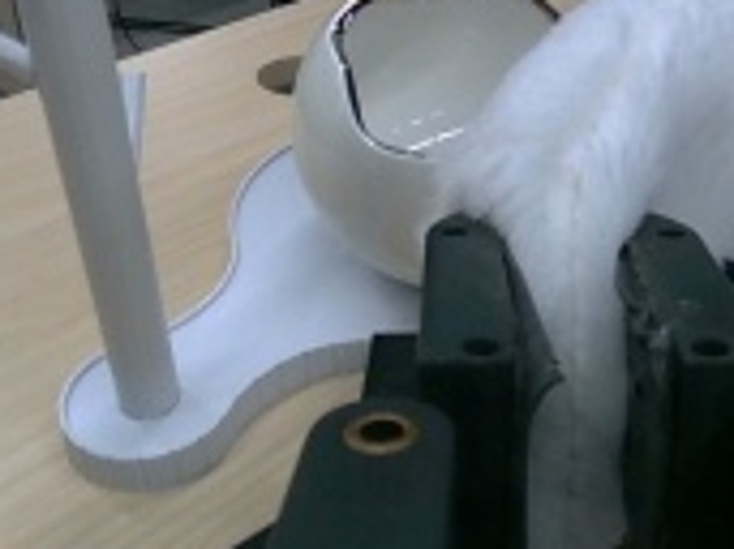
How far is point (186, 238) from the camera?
16.49 inches

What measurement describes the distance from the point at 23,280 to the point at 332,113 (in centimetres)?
16.1

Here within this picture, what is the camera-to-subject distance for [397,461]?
0.223ft

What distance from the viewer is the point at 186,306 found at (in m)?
0.383

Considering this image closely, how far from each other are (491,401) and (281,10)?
1.853 feet

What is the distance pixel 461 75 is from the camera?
33.4cm

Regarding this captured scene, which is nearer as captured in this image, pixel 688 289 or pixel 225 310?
pixel 688 289

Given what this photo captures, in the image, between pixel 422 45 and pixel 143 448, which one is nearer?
pixel 143 448

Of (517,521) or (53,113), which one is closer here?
(517,521)

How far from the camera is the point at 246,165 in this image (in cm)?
46.4

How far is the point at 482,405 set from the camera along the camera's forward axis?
0.257 ft

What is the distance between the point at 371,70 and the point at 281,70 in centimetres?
22.2

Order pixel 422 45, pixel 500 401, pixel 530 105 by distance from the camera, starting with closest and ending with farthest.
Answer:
pixel 500 401 → pixel 530 105 → pixel 422 45

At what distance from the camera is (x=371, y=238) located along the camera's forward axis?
32.9 cm

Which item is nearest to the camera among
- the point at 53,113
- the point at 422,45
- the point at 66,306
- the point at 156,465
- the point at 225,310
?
the point at 53,113

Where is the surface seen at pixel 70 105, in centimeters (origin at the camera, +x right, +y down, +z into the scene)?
(-7.4, -4.4, 24.5)

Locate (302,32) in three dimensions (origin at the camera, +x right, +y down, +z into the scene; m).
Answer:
(-0.039, -0.152, 0.584)

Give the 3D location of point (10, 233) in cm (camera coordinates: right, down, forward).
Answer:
(-15.2, -1.8, 42.3)

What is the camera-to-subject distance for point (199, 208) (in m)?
0.436

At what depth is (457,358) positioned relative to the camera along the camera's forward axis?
78 millimetres

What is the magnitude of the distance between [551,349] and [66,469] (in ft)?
0.855

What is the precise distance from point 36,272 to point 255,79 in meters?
0.186
